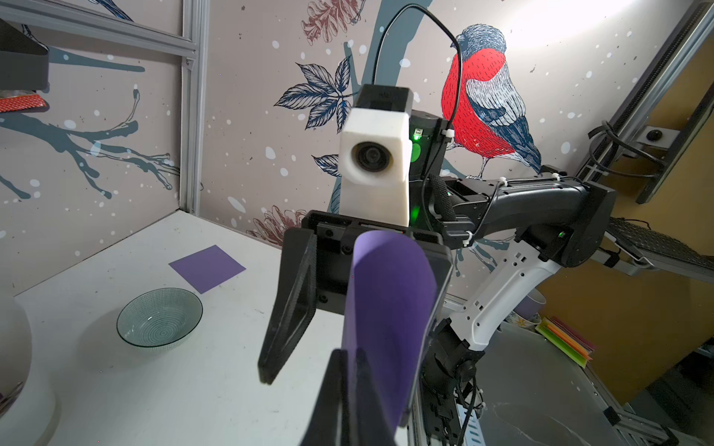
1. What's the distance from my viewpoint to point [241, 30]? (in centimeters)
61.0 centimeters
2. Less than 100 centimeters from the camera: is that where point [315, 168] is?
Yes
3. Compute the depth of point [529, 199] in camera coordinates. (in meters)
0.317 meters
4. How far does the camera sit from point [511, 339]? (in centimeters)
74.3 centimeters
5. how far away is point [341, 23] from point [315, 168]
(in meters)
0.331 meters
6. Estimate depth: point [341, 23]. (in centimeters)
57.8 centimeters
